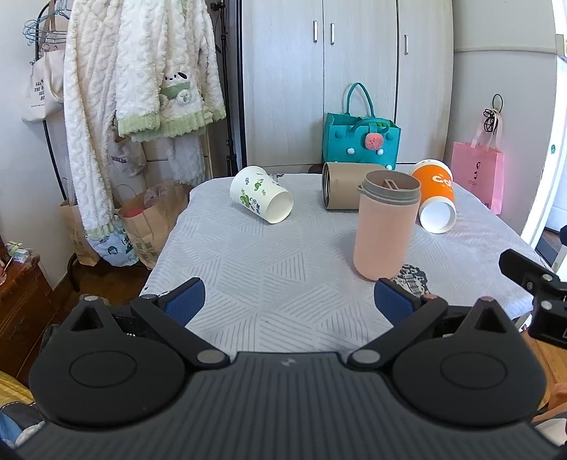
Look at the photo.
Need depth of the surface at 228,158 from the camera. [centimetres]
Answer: Approximately 126.6cm.
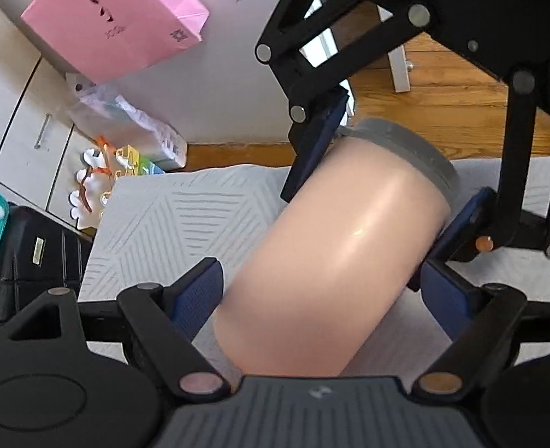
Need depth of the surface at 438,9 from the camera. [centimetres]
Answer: Approximately 10.1cm.
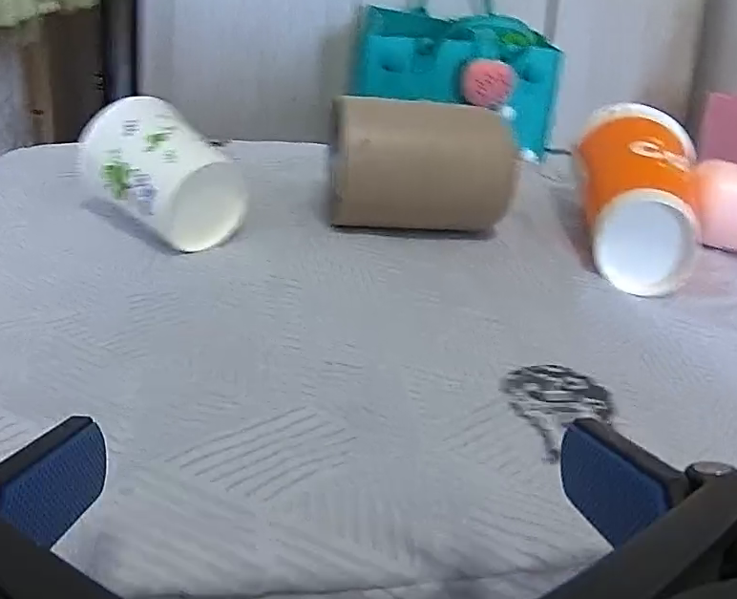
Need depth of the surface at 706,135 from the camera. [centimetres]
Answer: Approximately 108.3cm.
